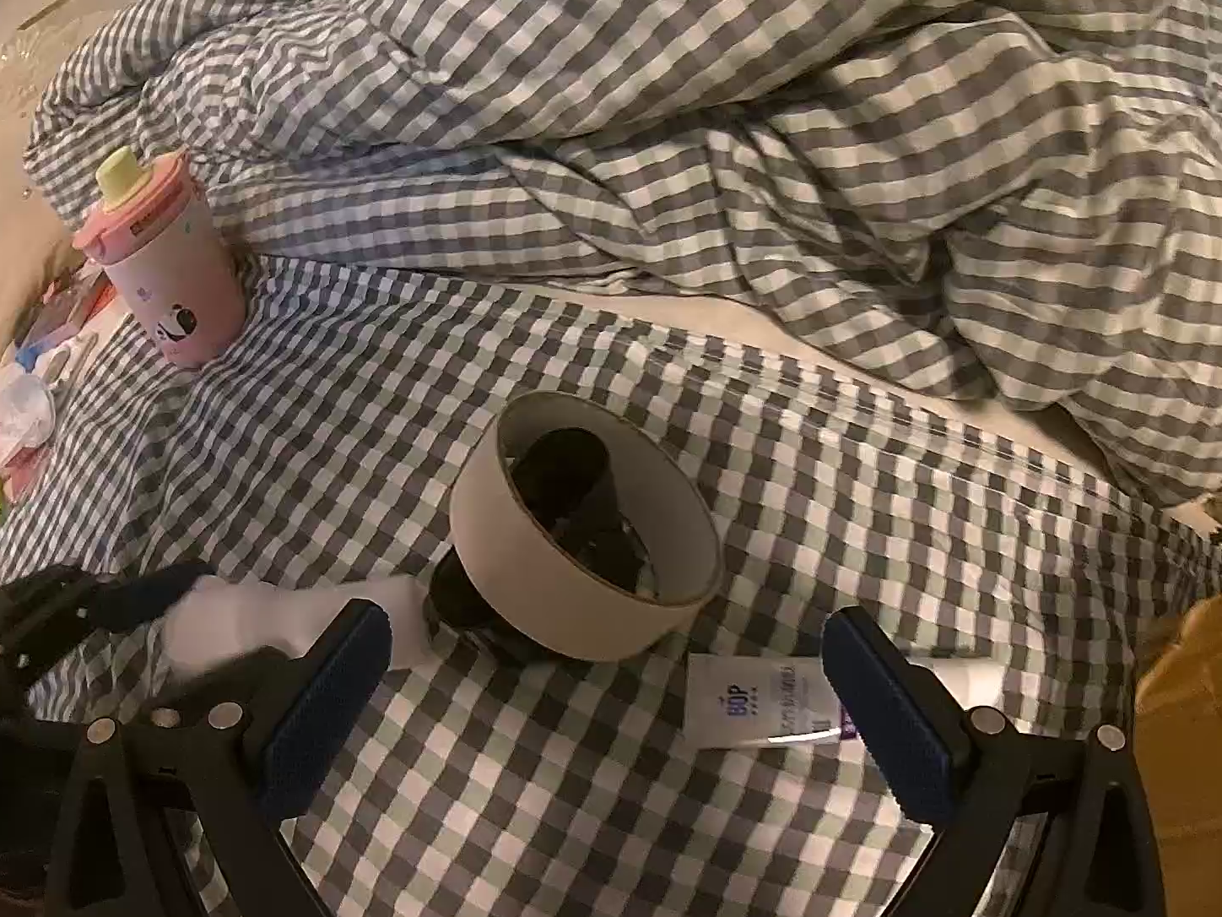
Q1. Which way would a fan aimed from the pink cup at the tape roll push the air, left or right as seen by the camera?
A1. Right

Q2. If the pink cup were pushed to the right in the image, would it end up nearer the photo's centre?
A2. Yes

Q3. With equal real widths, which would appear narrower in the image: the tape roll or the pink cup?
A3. The pink cup

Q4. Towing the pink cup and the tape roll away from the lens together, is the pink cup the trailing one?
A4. No

